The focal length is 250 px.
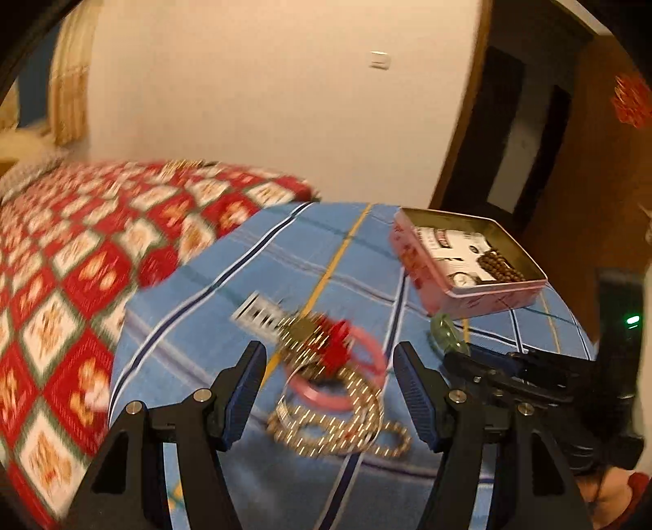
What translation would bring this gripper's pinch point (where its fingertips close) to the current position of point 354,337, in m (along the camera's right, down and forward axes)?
(0.022, 0.012, 0.073)

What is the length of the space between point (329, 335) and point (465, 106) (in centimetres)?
133.5

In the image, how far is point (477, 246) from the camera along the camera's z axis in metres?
0.35

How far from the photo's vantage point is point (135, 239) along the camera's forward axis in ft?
0.79

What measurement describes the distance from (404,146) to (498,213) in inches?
90.75

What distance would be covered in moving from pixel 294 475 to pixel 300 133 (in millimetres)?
1402

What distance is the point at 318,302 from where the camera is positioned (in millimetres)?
228

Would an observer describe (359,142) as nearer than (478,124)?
Yes

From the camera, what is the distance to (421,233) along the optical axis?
33.8 centimetres

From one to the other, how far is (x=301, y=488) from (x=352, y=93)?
4.542ft

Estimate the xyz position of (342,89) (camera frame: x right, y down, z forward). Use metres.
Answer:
(0.069, -0.961, 0.985)

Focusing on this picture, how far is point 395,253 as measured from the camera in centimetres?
30.7

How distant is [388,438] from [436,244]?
0.896ft

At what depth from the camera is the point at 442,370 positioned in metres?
0.19

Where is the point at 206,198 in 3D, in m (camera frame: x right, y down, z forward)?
(-0.191, -0.130, 0.345)

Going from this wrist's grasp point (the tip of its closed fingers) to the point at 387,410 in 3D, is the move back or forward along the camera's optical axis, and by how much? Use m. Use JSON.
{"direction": "forward", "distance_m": 0.028}

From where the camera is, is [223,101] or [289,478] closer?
[289,478]

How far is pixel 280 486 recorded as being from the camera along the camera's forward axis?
105 mm

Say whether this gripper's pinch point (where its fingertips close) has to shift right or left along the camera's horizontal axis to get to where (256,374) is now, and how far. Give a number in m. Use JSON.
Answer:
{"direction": "left", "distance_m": 0.030}

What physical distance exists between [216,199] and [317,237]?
0.614ft

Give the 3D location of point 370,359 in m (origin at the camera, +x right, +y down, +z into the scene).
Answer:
(0.033, 0.062, 0.190)

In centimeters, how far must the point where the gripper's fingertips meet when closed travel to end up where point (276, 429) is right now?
6.5

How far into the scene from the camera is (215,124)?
3.882 ft

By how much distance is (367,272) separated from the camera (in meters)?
0.27

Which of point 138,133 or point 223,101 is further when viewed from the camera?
point 138,133

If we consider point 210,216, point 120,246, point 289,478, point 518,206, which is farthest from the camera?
point 518,206

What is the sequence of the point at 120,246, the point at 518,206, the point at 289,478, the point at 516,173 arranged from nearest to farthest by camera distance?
the point at 289,478
the point at 120,246
the point at 516,173
the point at 518,206
